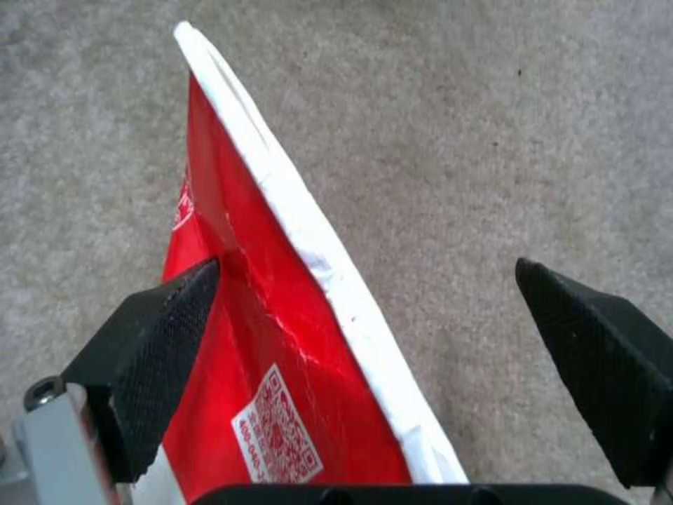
depth at point (505, 88): 17.6 cm
depth at point (159, 350): 8.5 cm
depth at point (113, 325): 8.4 cm
depth at point (188, 328): 10.0 cm
